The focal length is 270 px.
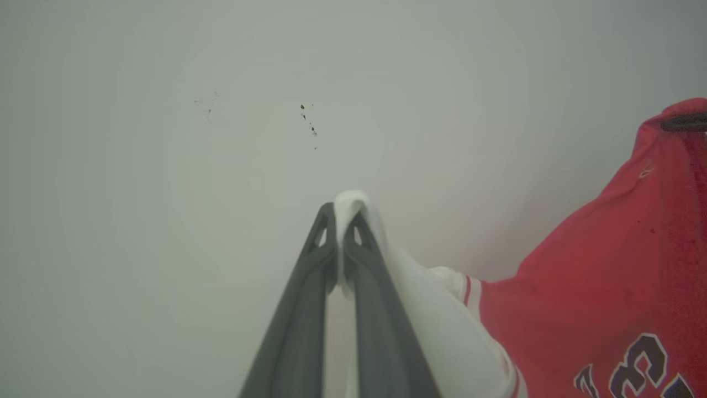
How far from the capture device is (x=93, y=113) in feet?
1.03

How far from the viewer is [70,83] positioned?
12.13 inches

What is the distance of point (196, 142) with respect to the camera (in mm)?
343

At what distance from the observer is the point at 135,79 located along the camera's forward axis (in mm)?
322

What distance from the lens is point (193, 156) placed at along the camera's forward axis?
34.4cm
